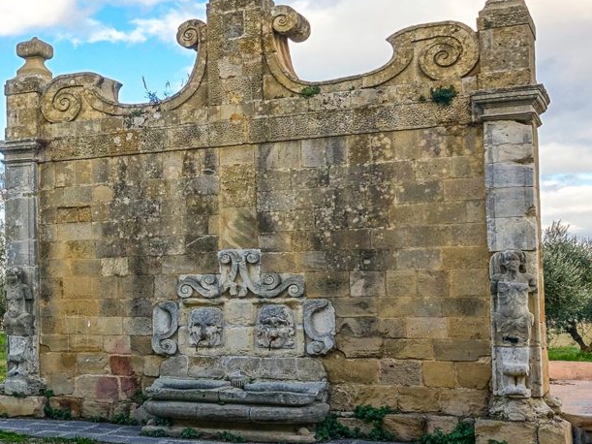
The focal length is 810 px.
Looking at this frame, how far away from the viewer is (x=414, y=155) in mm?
8559

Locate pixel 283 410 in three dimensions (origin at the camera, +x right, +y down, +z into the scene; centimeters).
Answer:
(-13, 194, 835)

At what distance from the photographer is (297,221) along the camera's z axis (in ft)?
29.4

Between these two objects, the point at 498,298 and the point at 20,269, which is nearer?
the point at 498,298

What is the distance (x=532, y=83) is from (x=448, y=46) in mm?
973

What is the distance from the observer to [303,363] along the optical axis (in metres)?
8.85

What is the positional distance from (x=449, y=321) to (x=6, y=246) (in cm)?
551

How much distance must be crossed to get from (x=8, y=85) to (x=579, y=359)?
41.5ft

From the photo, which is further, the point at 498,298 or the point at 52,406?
the point at 52,406

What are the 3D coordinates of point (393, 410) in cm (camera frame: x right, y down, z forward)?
(102, 197, 854)

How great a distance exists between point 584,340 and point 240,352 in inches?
563

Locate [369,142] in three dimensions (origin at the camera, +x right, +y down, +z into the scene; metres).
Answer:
(0.79, -0.86, 8.74)

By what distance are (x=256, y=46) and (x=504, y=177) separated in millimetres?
3212

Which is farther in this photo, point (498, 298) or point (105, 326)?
point (105, 326)

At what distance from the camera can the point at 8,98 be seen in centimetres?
1037

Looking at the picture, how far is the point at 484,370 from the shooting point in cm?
818

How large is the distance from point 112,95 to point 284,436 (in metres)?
4.83

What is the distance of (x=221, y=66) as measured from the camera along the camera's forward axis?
943 centimetres

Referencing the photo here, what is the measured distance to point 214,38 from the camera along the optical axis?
9.51 meters

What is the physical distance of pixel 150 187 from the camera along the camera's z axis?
379 inches

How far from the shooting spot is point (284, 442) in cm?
844
